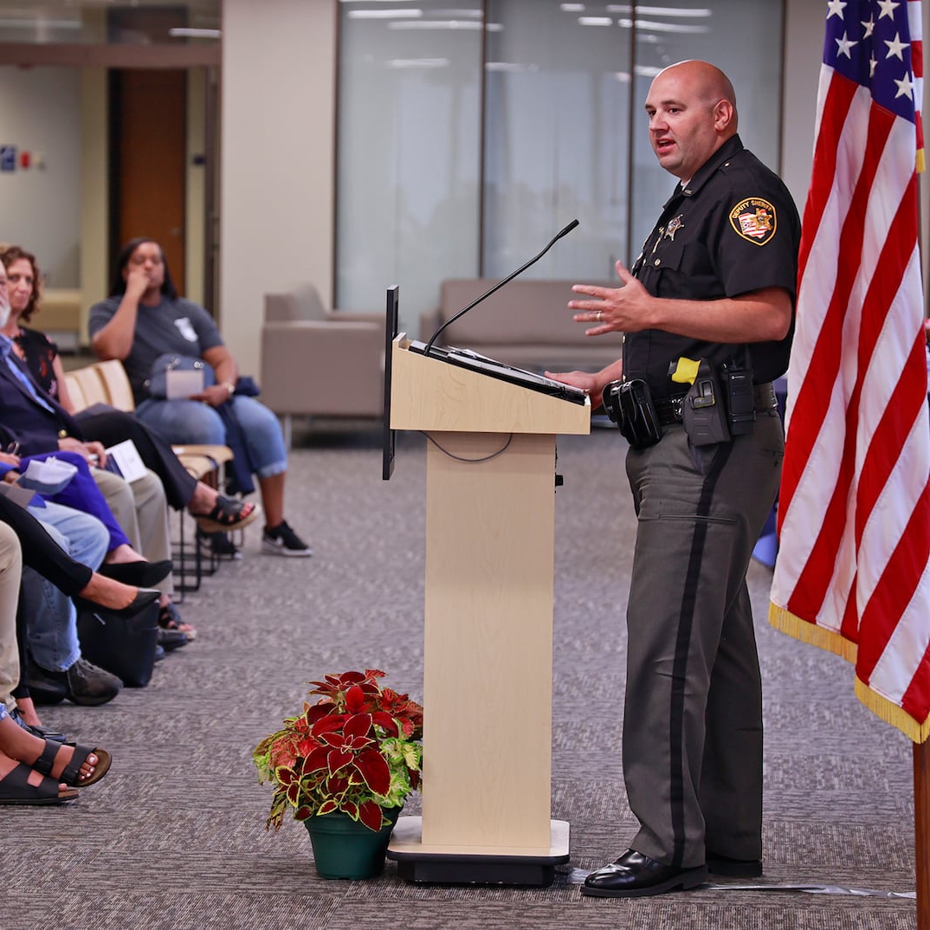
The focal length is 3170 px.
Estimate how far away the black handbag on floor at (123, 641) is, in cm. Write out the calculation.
Edges: (143, 610), (143, 686)
Real size ≈ 22.9 cm
Apparent size = 686 − 610 = 76 px
Depth = focal length × real size / apparent size = 3170 × 22.9 / 76 = 955.2 cm
